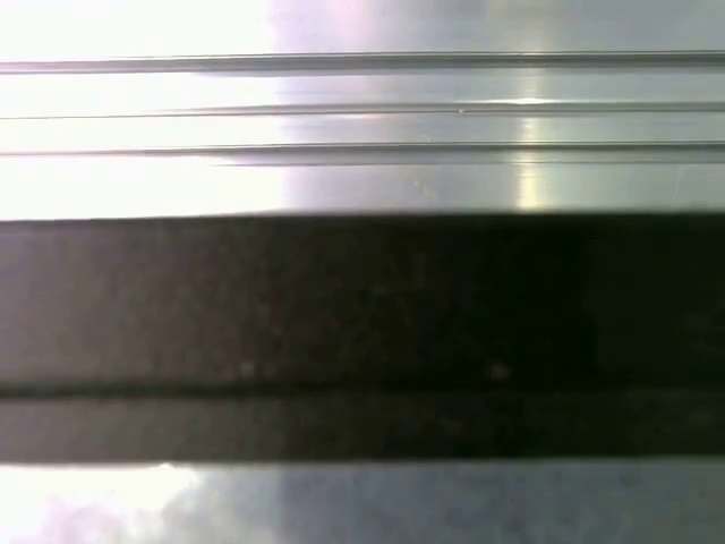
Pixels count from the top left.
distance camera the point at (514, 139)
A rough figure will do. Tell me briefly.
About 20 cm.
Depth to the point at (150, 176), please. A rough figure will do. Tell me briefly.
The point at (150, 176) sits about 20 cm away.
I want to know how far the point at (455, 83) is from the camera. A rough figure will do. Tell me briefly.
The camera is 20 cm from the point at (455, 83).
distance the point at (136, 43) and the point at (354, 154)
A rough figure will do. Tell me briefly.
Around 11 cm.
